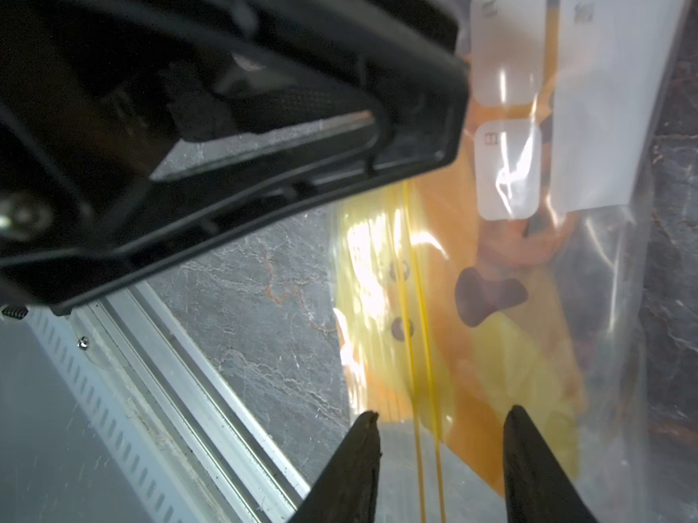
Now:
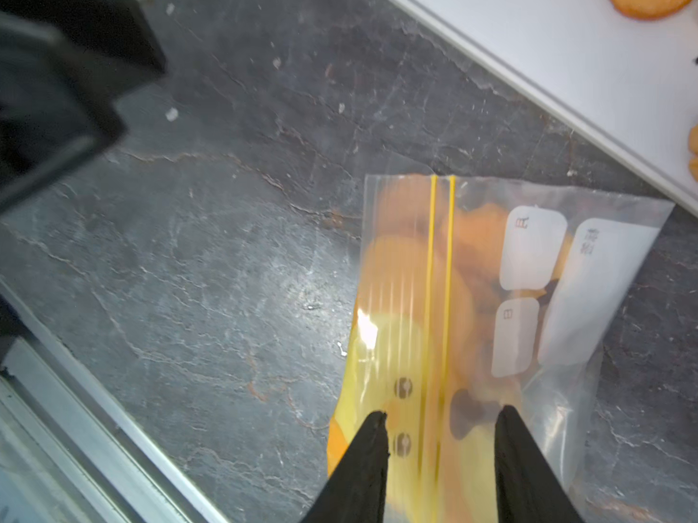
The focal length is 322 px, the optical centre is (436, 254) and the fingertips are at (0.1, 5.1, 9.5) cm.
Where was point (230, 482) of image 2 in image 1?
[255, 383]
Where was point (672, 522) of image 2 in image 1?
out of view
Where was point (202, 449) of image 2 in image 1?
[231, 351]
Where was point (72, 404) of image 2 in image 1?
[138, 312]
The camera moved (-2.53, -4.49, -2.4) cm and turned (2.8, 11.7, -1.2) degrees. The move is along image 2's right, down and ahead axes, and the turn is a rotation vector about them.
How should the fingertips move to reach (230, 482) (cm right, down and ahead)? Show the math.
Same point in image 1: (255, 383)
Lens distortion: small
Without the rotation = (255, 383) rotated by (-2.8, -11.7, 1.2) degrees = (146, 419)
Disparity in x = 146 - 230 = -84 px
Pixels from centre = 146 - 436 = -290 px
Depth = (focal length * move right - pixels from centre * move ahead) / disparity = (322 * (-2.53) - (-290) * (-2.4)) / (-84) = (-814.66 - 696) / (-84) = -1510.66 / (-84) = 18.0 cm
Right of the camera ~ -11.6 cm
Down from the camera ~ 11.9 cm
Offset = (right, down, depth) - fingertips = (-11.6, 11.9, 18.0) - (0.1, 5.1, 9.5) = (-11.7, 6.8, 8.5) cm
Would the fingertips close on that exact spot? no
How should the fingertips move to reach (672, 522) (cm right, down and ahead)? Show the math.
Same point in image 1: out of view, so can't triangulate
Depth ~ 15.0 cm
Right of the camera ~ 11.1 cm
Down from the camera ~ 11.7 cm
Offset = (right, down, depth) - fingertips = (11.1, 11.7, 15.0) - (0.1, 5.1, 9.5) = (11.0, 6.6, 5.5) cm
Would the fingertips close on that exact spot? no
